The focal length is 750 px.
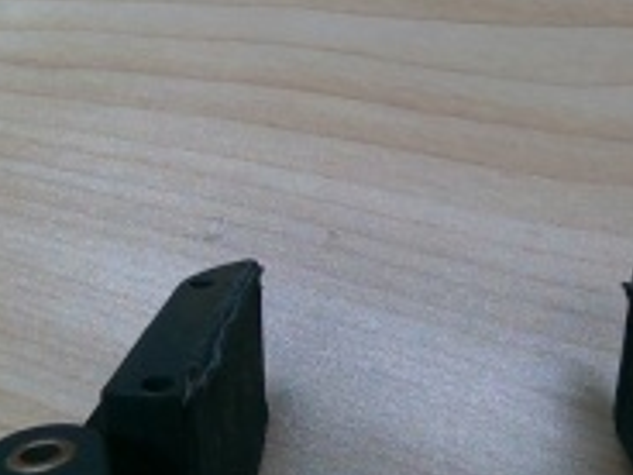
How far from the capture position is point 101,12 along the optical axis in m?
0.159

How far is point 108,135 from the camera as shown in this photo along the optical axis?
0.141m

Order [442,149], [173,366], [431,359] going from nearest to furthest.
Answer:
[173,366], [431,359], [442,149]

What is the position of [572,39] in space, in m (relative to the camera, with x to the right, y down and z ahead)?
(0.051, -0.039, 0.148)

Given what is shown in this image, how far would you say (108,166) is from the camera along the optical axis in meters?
0.137

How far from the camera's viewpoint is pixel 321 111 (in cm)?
14.1

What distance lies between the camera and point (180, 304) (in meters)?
0.085

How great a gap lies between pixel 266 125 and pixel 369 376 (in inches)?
2.09

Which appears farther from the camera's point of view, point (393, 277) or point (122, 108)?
point (122, 108)

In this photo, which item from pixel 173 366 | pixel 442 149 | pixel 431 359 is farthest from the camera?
pixel 442 149

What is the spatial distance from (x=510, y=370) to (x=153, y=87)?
8.5cm

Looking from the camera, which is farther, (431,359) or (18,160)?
(18,160)

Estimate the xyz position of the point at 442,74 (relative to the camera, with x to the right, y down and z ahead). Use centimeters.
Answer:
(2.4, -3.1, 14.4)

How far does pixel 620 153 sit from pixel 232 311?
8.3cm

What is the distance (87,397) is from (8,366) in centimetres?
1.4

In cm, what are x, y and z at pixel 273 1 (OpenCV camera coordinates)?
(-0.8, -4.8, 15.8)

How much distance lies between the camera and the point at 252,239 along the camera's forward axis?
126 mm

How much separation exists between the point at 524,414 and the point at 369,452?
0.023 m

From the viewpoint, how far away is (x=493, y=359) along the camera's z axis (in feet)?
0.365

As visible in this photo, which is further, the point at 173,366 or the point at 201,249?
the point at 201,249

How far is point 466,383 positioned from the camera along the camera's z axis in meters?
0.109

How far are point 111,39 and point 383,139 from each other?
0.059 m

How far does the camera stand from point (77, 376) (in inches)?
4.52
